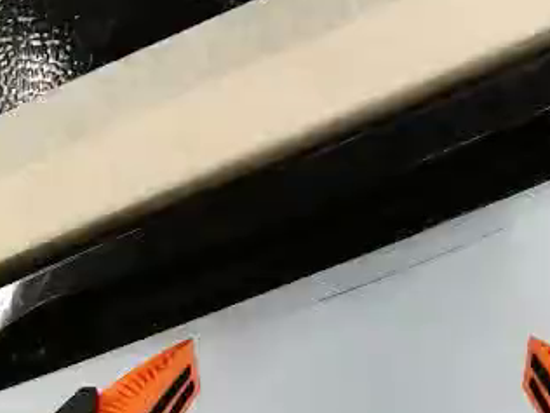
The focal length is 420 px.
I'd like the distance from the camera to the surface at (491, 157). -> 14cm.
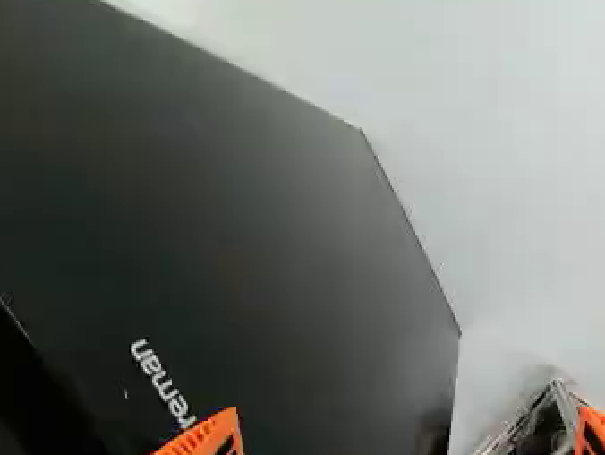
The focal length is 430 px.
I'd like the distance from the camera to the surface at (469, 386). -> 84cm.
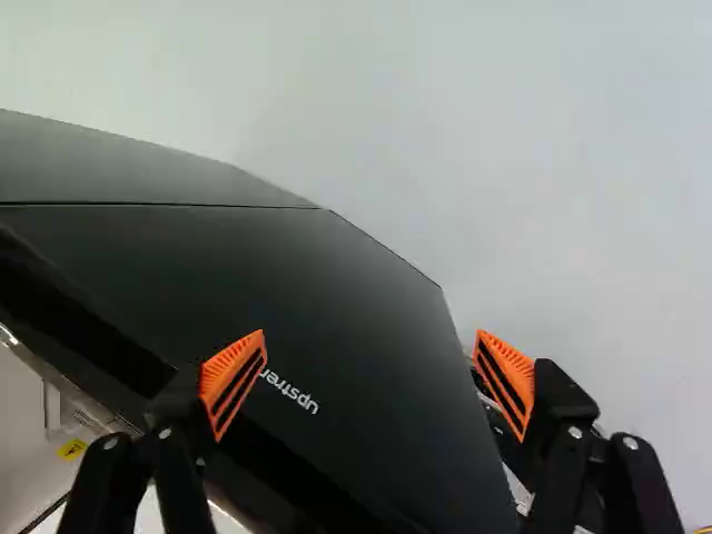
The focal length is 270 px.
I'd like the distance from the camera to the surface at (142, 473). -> 10cm.
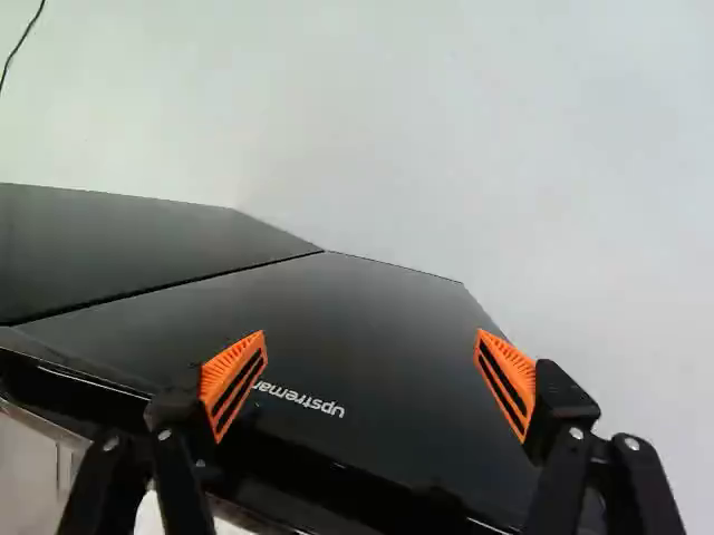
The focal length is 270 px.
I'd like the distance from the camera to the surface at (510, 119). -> 76cm.
